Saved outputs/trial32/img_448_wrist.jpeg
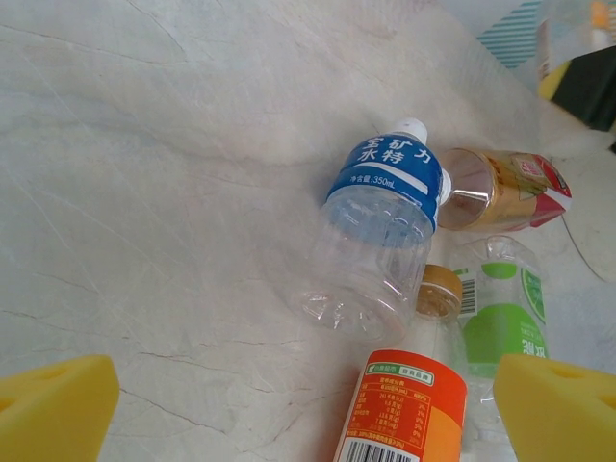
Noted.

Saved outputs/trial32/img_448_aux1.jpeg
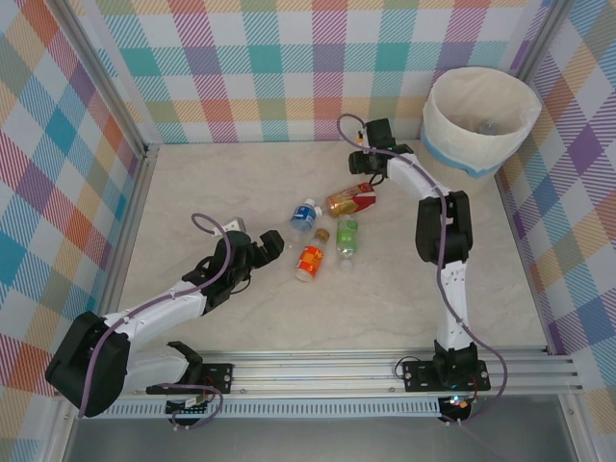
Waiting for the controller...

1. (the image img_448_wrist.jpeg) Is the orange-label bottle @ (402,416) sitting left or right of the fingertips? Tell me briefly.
The orange-label bottle @ (402,416)? right.
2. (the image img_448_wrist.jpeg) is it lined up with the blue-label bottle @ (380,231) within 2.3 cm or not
no
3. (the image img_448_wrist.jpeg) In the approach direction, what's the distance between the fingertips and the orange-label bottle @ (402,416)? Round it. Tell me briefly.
Looks like 5 cm.
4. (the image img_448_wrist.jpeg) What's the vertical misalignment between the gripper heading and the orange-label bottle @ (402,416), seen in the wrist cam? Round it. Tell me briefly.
A correction of 8 cm down.
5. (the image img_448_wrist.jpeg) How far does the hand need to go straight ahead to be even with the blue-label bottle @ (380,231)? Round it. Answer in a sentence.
The blue-label bottle @ (380,231) is 11 cm ahead.
